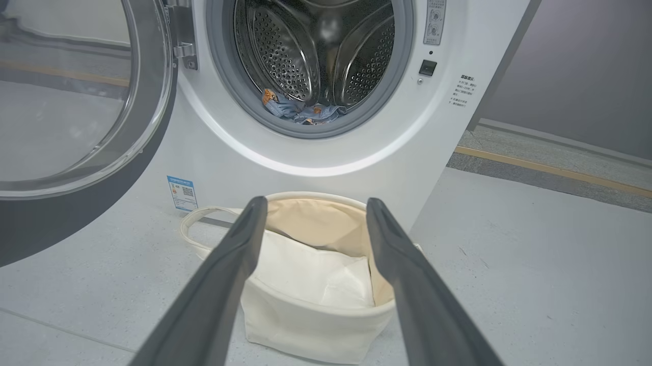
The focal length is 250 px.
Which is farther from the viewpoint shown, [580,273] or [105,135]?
[580,273]

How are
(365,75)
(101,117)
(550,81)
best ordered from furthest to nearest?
(550,81), (365,75), (101,117)

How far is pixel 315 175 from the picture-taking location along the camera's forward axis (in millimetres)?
530

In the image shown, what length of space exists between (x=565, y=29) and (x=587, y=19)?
90 millimetres

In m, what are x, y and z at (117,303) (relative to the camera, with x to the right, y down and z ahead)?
(-0.418, 0.258, 0.479)

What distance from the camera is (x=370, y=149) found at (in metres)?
0.495

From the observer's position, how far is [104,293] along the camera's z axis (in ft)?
1.608

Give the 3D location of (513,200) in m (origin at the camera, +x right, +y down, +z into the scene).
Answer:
(0.819, 0.106, 1.056)

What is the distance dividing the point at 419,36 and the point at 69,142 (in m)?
0.490

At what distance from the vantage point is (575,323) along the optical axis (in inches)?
23.99

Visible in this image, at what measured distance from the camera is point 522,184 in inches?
46.94

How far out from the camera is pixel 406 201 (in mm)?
536

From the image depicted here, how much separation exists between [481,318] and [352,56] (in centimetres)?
77.2

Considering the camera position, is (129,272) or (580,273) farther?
(580,273)

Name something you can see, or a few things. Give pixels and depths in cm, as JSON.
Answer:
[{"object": "perforated drum", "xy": [286, 55], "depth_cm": 77.4}, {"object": "grey gasket", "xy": [316, 130], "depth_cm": 49.3}]

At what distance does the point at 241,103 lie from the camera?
47.8 centimetres

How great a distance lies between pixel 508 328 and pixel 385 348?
0.330 meters

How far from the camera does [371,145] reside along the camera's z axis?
491mm
